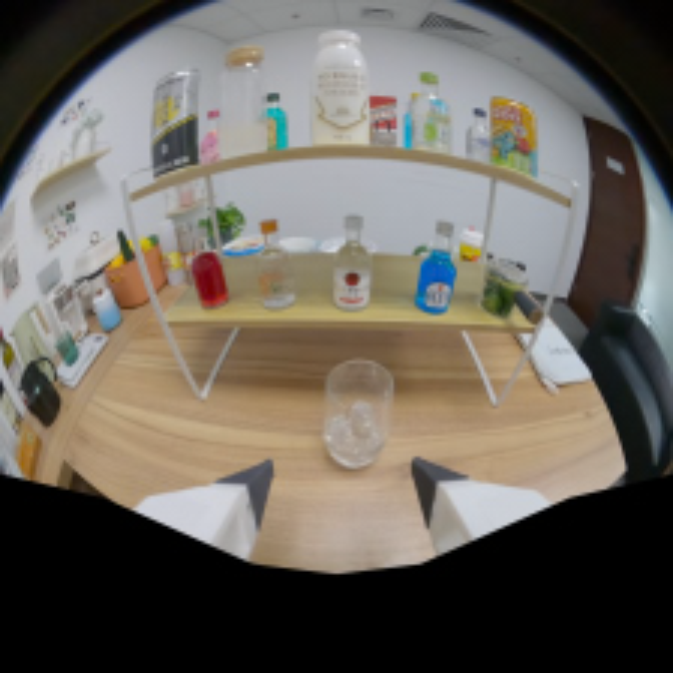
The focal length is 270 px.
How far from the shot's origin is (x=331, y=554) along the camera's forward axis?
8.24 inches

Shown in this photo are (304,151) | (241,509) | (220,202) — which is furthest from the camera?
(220,202)

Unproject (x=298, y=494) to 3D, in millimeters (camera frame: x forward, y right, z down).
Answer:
(270, -45, 185)

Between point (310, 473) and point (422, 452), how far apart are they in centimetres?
14.6

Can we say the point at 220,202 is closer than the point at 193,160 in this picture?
No

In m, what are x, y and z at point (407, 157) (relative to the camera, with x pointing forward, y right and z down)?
(0.165, 0.055, -0.142)

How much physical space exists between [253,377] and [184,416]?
0.446 feet

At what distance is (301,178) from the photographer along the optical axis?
1.710 metres

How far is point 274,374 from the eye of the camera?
0.428 metres

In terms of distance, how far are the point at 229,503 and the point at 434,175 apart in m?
2.161

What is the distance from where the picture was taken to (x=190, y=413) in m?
0.358

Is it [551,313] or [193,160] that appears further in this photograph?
[551,313]

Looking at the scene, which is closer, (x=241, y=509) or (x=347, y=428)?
(x=241, y=509)

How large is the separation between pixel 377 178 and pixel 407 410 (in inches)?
73.19

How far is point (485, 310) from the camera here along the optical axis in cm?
28.2

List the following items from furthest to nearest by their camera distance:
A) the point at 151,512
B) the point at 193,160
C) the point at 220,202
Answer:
the point at 220,202, the point at 193,160, the point at 151,512

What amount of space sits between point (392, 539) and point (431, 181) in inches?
83.51

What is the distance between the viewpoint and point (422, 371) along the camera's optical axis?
426mm

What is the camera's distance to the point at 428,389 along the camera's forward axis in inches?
15.50

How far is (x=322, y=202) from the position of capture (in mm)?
1833

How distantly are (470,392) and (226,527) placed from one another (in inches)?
16.09

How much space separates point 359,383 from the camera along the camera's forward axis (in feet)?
0.895

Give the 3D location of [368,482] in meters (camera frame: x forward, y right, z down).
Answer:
(0.282, 0.038, 0.174)
